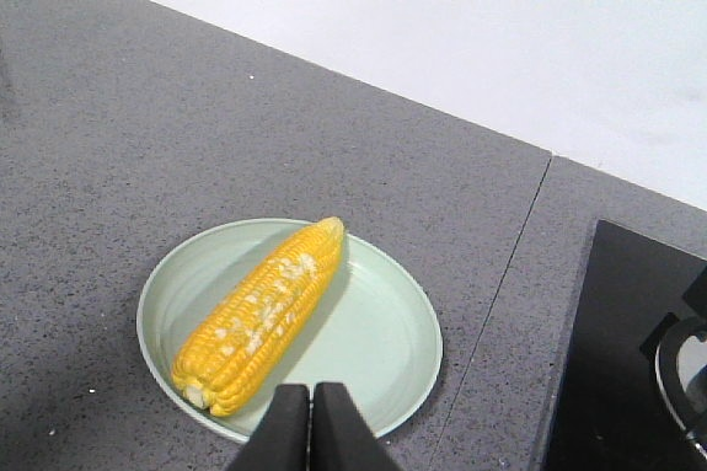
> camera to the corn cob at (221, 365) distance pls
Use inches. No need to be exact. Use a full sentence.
Looking through the camera, the corn cob at (221, 365) is about 13 inches away.
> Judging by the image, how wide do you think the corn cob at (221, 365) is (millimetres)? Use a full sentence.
A gripper closing on the corn cob at (221, 365) needs an opening of about 47 millimetres.
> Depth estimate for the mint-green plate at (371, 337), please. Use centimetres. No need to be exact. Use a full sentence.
The mint-green plate at (371, 337) lies at roughly 42 centimetres from the camera.
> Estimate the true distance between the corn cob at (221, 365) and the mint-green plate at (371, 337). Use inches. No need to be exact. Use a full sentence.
The corn cob at (221, 365) and the mint-green plate at (371, 337) sit about 5 inches from each other.
